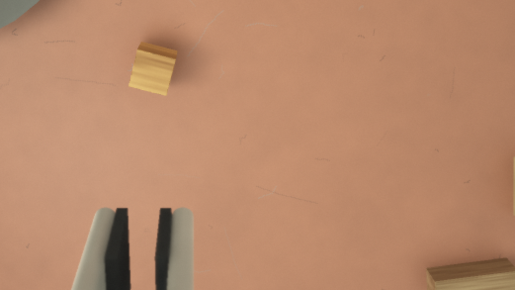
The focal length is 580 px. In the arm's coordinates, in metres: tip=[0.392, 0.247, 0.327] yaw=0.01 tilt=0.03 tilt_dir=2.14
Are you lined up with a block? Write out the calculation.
Block: pixel (152, 68)
Where the gripper would land: (182, 33)
Gap right in the picture ≈ -0.017 m
Gap up in the picture ≈ -0.017 m
Picture right, in the arm's axes = (cos(yaw), sin(yaw)) = (cos(0.01), sin(0.01)) = (1.000, 0.010)
Picture up, in the arm's axes = (-sin(yaw), cos(yaw)) = (-0.010, 1.000)
Move = gap right · picture right + gap up · picture up = -0.017 · (1.000, 0.010) + (-0.017) · (-0.010, 1.000) = (-0.017, -0.017) m
Target = tip + move = (0.392, 0.247) + (-0.017, -0.017) = (0.375, 0.230) m
Length of the move = √((-0.017)² + (-0.017)²) = 0.024 m
Lined up (within 0.02 m)? 0.024 ≥ 0.02, so no
